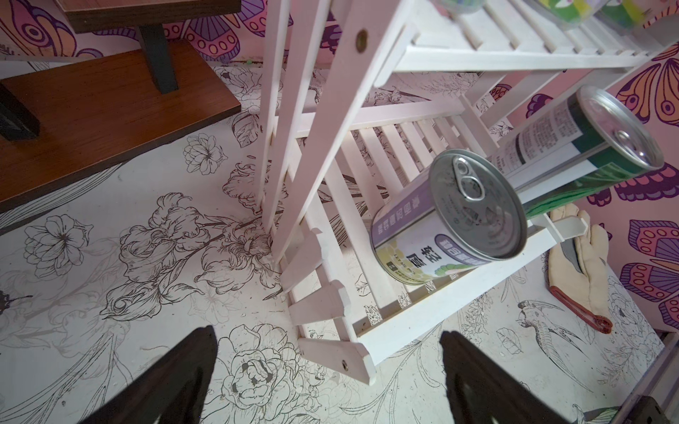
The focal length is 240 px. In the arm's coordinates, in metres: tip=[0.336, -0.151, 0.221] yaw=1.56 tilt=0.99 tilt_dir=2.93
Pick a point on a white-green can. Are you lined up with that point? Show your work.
White-green can: at (448, 216)
Where the gripper would land, going straight down: (274, 343)
Gap right in the picture ~ 0.073 m
Gap up in the picture ~ 0.062 m
Picture right, in the arm's axes = (cos(yaw), sin(yaw)) = (cos(1.56), sin(1.56)) = (0.011, 1.000)
Picture up, in the arm's axes = (-sin(yaw), cos(yaw)) = (-1.000, 0.011)
Move = gap right * picture right + gap up * picture up = 0.073 * (0.011, 1.000) + 0.062 * (-1.000, 0.011) = (-0.061, 0.074) m
New position = tip + move = (0.336, -0.151) + (-0.061, 0.074) = (0.275, -0.077) m
Length of the move = sqrt((-0.061)**2 + 0.074**2) = 0.096 m
Lined up (within 0.02 m)? 0.096 >= 0.02, so no
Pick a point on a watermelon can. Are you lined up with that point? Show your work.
Watermelon can: at (587, 147)
Where the gripper would land, going straight down: (274, 343)
Gap right in the picture ~ 0.184 m
Gap up in the picture ~ 0.114 m
Picture right, in the arm's axes = (cos(yaw), sin(yaw)) = (cos(1.56), sin(1.56)) = (0.011, 1.000)
Picture up, in the arm's axes = (-sin(yaw), cos(yaw)) = (-1.000, 0.011)
Move = gap right * picture right + gap up * picture up = 0.184 * (0.011, 1.000) + 0.114 * (-1.000, 0.011) = (-0.112, 0.185) m
New position = tip + move = (0.336, -0.151) + (-0.112, 0.185) = (0.224, 0.034) m
Length of the move = sqrt((-0.112)**2 + 0.185**2) = 0.216 m
Lined up (within 0.02 m)? 0.216 >= 0.02, so no
